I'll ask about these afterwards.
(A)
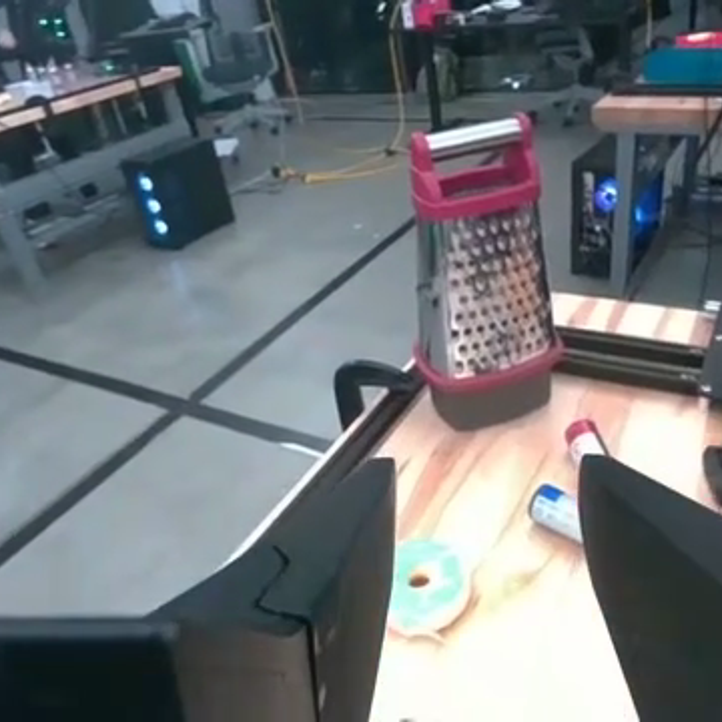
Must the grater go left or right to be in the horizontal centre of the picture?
Left.
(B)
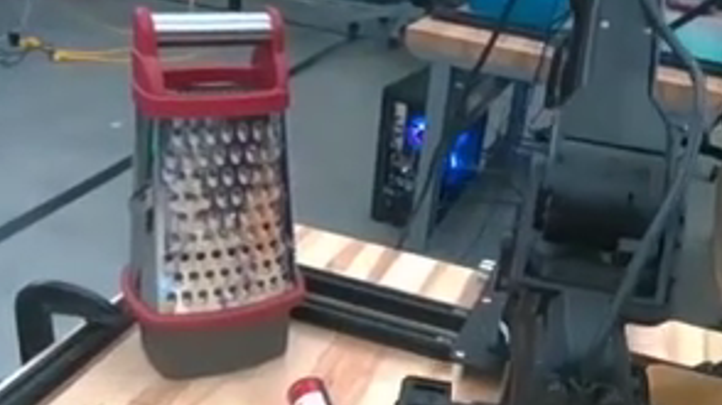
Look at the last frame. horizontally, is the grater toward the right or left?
Left.
